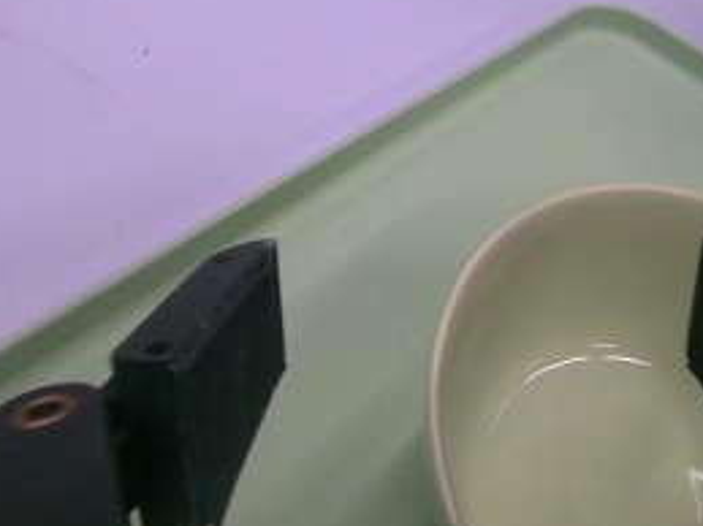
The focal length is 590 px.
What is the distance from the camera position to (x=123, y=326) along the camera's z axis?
180 mm

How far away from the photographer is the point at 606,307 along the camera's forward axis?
168 mm

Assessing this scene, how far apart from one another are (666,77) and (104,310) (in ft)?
0.893

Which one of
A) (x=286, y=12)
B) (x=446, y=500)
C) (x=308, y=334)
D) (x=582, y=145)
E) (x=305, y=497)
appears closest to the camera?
(x=446, y=500)

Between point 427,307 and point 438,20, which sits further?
point 438,20

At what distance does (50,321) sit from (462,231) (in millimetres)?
131

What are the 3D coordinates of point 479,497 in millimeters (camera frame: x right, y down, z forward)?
(35, 65, 161)

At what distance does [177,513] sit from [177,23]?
0.787 ft

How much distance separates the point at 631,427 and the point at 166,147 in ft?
0.609

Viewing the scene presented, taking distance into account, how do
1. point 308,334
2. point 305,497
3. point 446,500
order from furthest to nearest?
point 308,334, point 305,497, point 446,500

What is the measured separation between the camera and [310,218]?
0.209m

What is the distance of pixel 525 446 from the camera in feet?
0.556

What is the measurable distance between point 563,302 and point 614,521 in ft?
0.206

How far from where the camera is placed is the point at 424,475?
163 mm

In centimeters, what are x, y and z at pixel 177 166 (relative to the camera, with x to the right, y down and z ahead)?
(-6.1, -3.5, 21.9)

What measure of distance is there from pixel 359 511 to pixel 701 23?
0.322 metres

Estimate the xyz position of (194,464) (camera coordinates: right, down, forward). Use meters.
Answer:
(-0.018, 0.023, 0.071)

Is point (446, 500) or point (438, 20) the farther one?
point (438, 20)

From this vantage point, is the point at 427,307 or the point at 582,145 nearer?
the point at 427,307

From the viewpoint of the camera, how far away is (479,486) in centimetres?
16.3

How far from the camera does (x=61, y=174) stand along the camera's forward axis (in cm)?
21.3

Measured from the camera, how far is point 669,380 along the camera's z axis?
0.173 m

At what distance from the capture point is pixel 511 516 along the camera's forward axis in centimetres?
15.9
